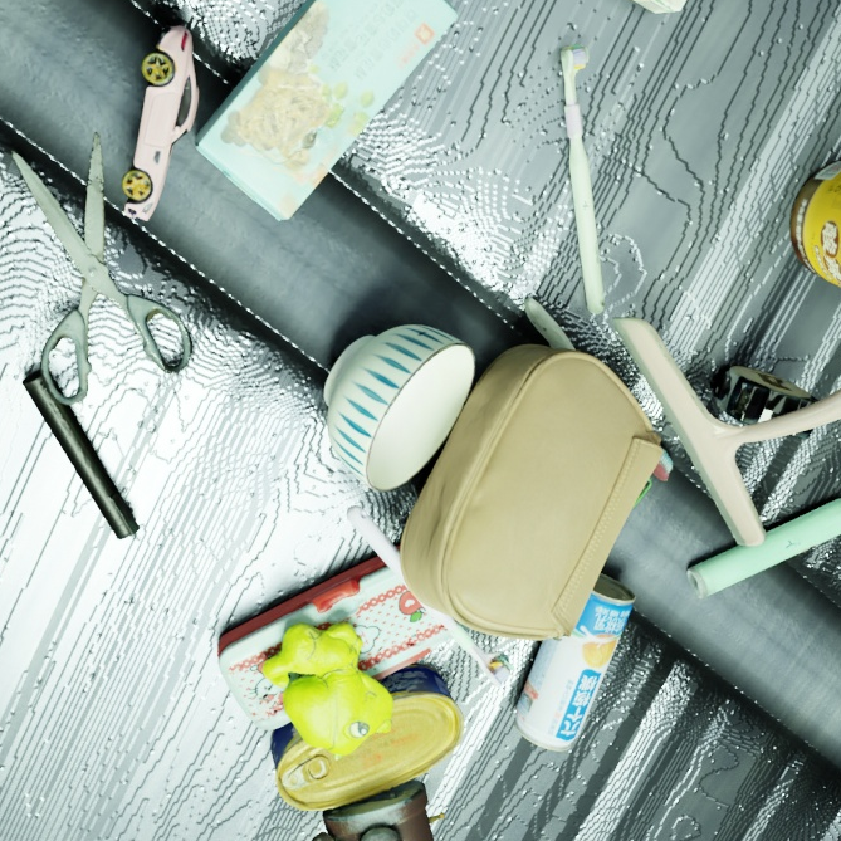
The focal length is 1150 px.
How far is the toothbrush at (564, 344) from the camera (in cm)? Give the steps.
Opposite edges: (526, 297), (669, 476)
True span across the view ≈ 17.1 cm
Apparent span = √((669 - 526)² + (476 - 297)²) = 229 px
Distance = focal length × true span / apparent span = 1150 × 17.1 / 229 = 85.9 cm
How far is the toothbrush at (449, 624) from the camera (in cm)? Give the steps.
Opposite edges: (347, 510), (508, 680)
True span across the view ≈ 16.8 cm
Apparent span = √((508 - 347)² + (680 - 510)²) = 234 px
Distance = focal length × true span / apparent span = 1150 × 16.8 / 234 = 82.6 cm
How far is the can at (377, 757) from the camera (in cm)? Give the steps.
Opposite edges: (277, 789), (456, 703)
True span across the view ≈ 15.1 cm
Apparent span = √((456 - 277)² + (789 - 703)²) = 199 px
Distance = focal length × true span / apparent span = 1150 × 15.1 / 199 = 87.3 cm
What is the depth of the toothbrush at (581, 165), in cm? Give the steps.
Opposite edges: (571, 47), (593, 316)
True span across the view ≈ 19.0 cm
Apparent span = √((593 - 571)² + (316 - 47)²) = 270 px
Distance = focal length × true span / apparent span = 1150 × 19.0 / 270 = 80.9 cm
